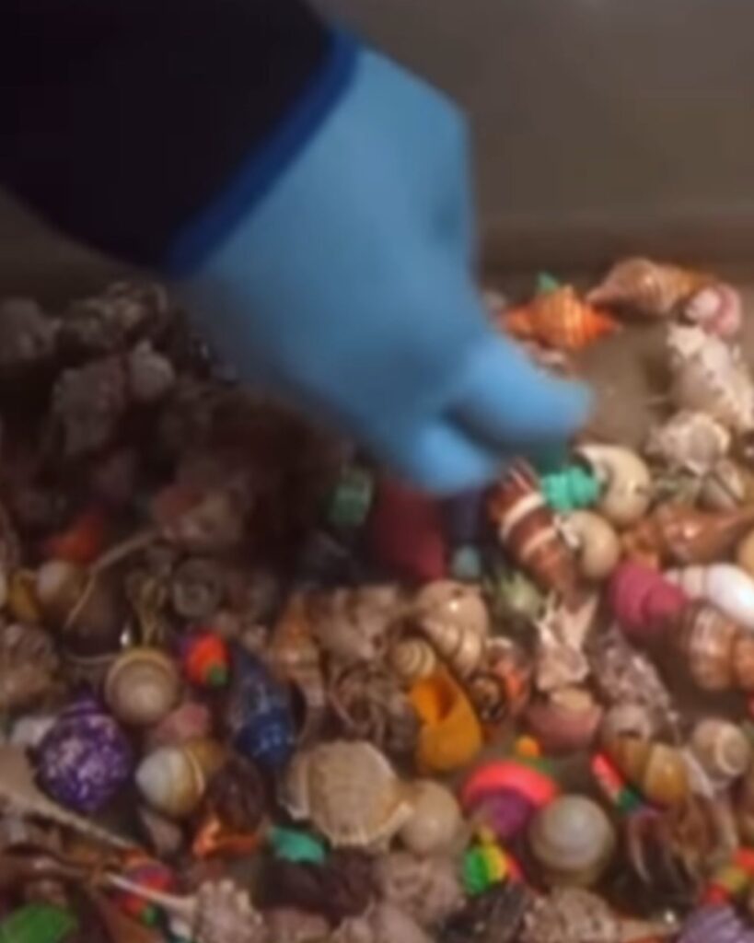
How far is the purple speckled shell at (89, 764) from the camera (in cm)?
90.6
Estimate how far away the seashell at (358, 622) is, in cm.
93.8
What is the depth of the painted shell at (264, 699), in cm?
90.6
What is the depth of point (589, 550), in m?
0.96
